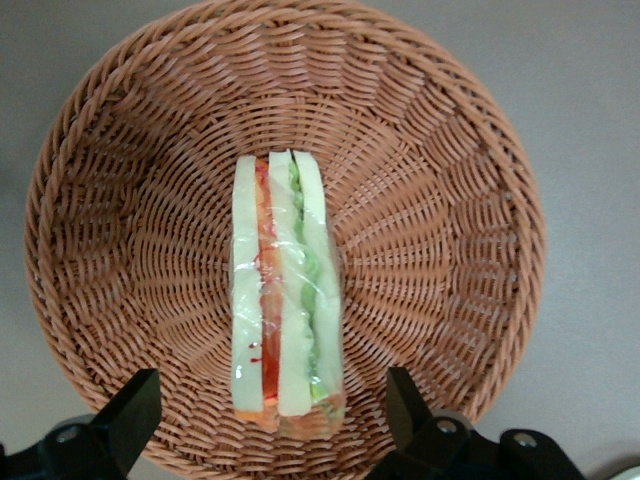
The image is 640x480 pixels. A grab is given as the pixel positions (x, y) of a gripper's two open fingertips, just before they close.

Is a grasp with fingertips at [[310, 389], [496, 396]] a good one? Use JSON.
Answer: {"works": false, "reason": "finger_hits_object"}

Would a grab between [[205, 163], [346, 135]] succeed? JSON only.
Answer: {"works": false, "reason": "slips"}

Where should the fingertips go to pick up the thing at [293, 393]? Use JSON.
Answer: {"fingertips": [[217, 368], [374, 344]]}

